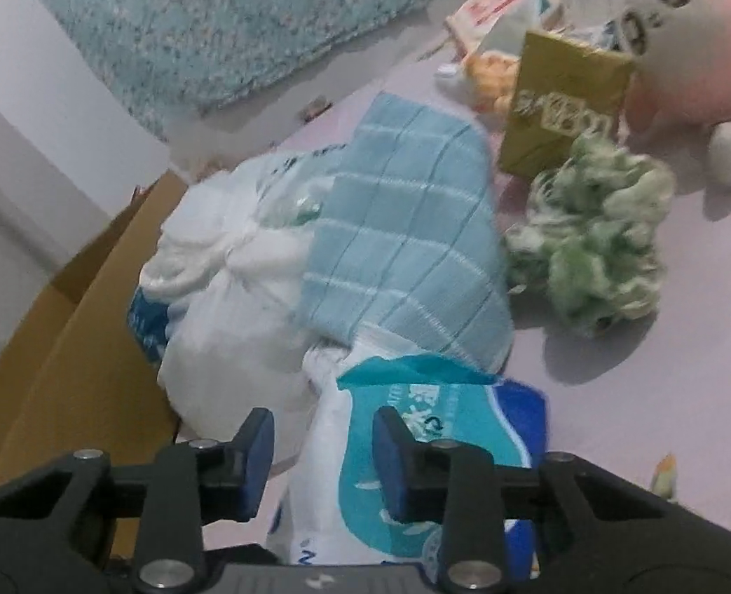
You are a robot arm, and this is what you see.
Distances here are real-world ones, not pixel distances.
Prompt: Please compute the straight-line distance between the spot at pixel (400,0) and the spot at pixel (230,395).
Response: approximately 166.9cm

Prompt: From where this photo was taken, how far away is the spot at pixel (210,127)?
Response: approximately 188.8cm

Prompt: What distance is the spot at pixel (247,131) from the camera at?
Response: approximately 189.6cm

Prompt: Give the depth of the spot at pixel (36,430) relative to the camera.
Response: approximately 32.9cm

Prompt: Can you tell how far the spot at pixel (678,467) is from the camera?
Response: approximately 15.3cm

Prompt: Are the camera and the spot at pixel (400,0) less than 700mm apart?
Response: nope

